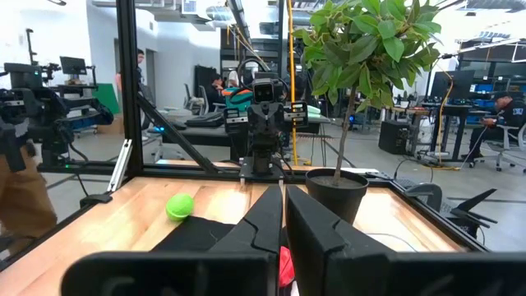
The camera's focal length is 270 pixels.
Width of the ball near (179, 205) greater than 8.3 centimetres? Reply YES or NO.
NO
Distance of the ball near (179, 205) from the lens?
51.4 centimetres
